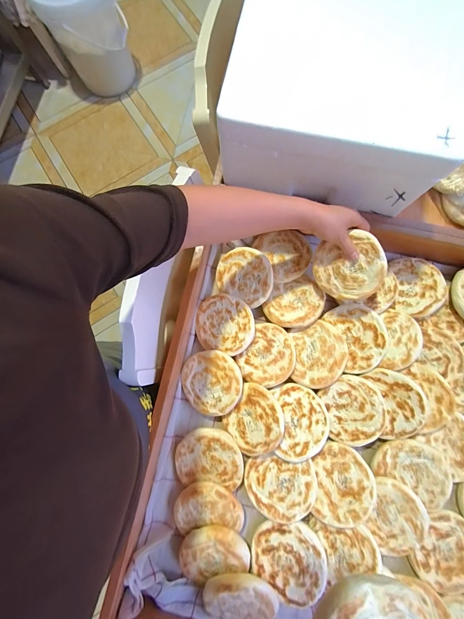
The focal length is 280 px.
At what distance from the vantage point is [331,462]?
20.25 inches

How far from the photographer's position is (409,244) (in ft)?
1.78

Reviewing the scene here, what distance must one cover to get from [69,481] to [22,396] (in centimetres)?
7.8

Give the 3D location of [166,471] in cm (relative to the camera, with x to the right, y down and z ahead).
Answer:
(-12.0, 29.3, 53.3)

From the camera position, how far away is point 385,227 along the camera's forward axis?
1.691 feet

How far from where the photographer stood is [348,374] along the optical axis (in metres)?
0.53

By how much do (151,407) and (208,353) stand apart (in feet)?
0.44

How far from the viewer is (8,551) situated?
16.8 centimetres

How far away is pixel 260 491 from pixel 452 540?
337 millimetres

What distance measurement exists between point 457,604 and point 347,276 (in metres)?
0.57

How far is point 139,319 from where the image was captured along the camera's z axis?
45.8cm

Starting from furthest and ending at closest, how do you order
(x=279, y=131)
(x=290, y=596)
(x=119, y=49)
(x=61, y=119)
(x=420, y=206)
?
(x=61, y=119) → (x=119, y=49) → (x=420, y=206) → (x=290, y=596) → (x=279, y=131)

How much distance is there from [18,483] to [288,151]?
454mm

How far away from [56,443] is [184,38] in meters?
2.19

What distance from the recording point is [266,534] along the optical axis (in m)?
0.51

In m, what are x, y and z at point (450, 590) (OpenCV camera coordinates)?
(0.366, 0.466, 0.487)

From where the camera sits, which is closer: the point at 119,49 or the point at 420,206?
the point at 420,206

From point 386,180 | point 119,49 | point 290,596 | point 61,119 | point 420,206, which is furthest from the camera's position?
point 61,119

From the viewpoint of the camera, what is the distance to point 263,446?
0.50 meters

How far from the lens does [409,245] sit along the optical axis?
1.791 feet

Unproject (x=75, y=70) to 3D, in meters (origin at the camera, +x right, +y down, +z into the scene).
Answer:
(-0.784, -1.204, 1.336)

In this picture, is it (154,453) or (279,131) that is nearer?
(279,131)
